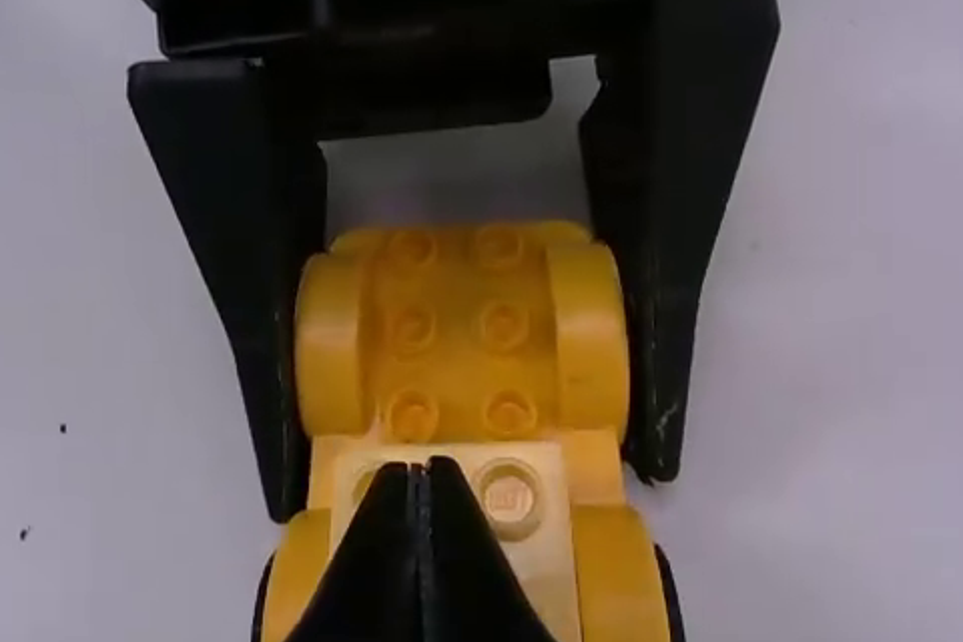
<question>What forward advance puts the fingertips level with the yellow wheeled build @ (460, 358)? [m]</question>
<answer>0.033 m.</answer>
